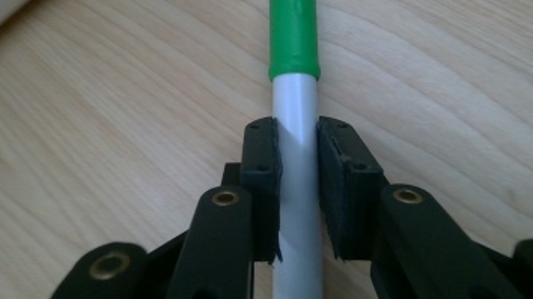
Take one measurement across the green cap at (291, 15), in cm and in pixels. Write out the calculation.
Real size ≈ 1.3 cm
Opposite edges: (269, 16), (314, 14)
Size in pixels = √((314 - 269)² + (16 - 14)²) = 45 px
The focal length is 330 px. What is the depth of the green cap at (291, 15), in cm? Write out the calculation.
Depth = focal length × real size / size in pixels = 330 × 1.3 / 45 = 9.5 cm
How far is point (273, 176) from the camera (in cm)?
7.2
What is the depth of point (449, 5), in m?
0.12
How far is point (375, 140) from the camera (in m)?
0.11
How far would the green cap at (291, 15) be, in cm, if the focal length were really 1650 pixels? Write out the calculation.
Depth = focal length × real size / size in pixels = 1650 × 1.3 / 45 = 47.7 cm
